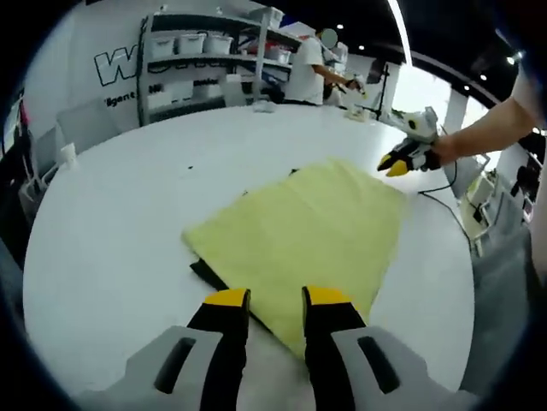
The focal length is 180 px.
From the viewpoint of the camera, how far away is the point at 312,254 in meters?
0.202

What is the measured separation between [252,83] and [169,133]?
2.472 meters

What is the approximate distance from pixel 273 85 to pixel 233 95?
170.3 cm

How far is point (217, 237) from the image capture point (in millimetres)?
204

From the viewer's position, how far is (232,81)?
1845 millimetres

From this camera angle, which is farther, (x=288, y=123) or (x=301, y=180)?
(x=288, y=123)

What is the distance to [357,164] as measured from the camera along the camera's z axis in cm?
44.2

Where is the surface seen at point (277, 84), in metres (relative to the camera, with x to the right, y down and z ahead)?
(-0.001, -2.449, 3.101)

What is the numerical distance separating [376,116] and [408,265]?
217.2cm

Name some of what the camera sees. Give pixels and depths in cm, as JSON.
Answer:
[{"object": "person", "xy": [307, 73], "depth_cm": 121.0}, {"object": "garment", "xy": [299, 235], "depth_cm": 22.4}, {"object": "dark template", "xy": [206, 272], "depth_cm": 16.5}]

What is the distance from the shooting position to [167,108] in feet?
4.682

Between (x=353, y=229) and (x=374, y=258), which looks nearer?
(x=374, y=258)

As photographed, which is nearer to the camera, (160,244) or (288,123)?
(160,244)

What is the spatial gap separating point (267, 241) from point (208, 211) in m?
0.097

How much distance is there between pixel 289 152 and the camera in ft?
1.424

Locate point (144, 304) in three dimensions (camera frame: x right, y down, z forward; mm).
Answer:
(-131, 98, 124)

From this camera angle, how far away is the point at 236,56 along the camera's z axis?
62.79 inches

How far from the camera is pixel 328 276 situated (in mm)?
182
